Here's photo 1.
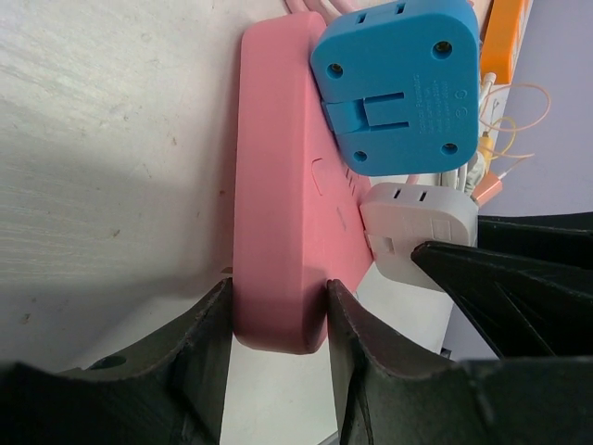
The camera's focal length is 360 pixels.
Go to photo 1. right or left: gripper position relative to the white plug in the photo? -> left
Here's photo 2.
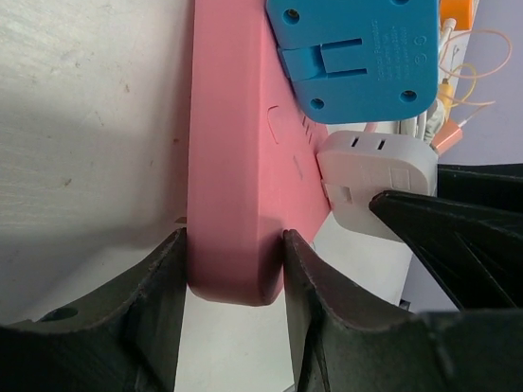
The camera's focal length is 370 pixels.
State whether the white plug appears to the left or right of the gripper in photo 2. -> right
